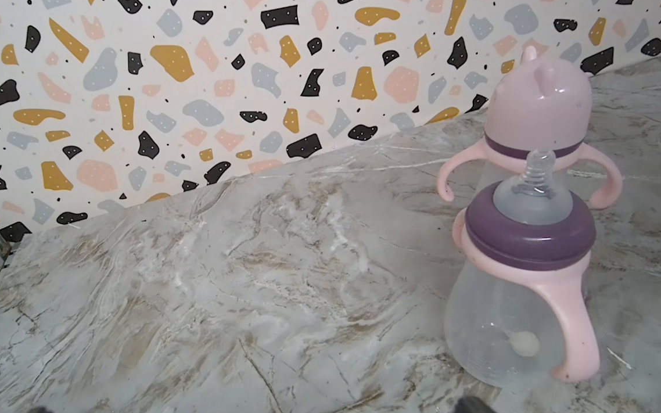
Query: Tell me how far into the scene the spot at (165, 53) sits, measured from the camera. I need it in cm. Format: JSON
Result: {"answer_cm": 49.9}
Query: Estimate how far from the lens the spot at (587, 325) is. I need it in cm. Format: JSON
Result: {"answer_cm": 26.0}
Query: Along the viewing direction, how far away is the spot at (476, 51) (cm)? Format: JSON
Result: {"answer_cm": 66.9}
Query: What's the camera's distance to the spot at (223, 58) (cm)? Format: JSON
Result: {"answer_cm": 53.3}
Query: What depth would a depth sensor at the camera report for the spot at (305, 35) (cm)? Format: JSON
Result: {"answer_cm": 56.0}
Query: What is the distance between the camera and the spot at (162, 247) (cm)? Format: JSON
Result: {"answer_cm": 48.9}
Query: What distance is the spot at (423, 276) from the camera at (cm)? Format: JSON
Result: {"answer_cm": 43.0}
